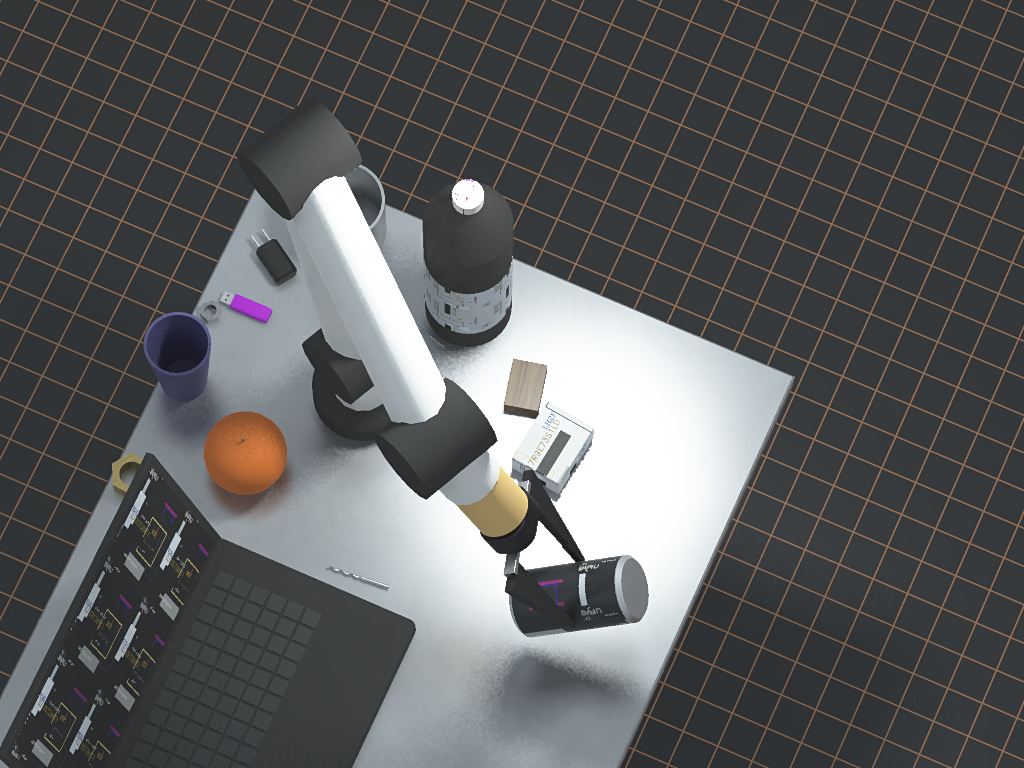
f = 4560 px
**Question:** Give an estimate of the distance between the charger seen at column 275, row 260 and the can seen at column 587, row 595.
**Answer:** approx. 1.7 ft

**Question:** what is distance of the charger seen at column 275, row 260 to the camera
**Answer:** approx. 15.1 ft

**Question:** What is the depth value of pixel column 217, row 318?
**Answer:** approx. 15.1 ft

